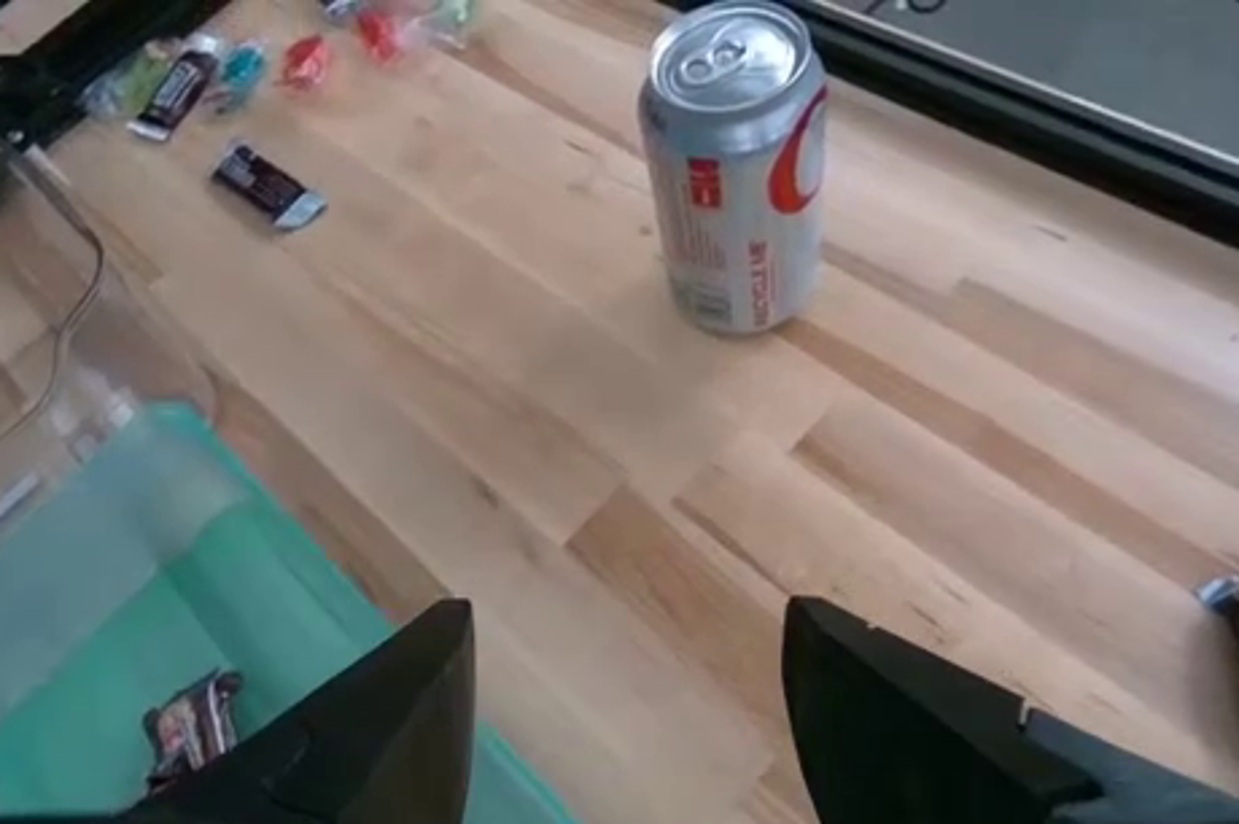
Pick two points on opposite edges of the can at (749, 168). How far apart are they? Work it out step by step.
True size ≈ 6.2 cm
Edges: (650, 168), (822, 168)
Apparent size = 822 − 650 = 172 px
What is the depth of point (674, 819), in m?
0.310
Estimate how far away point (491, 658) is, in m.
0.352
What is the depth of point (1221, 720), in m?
0.286
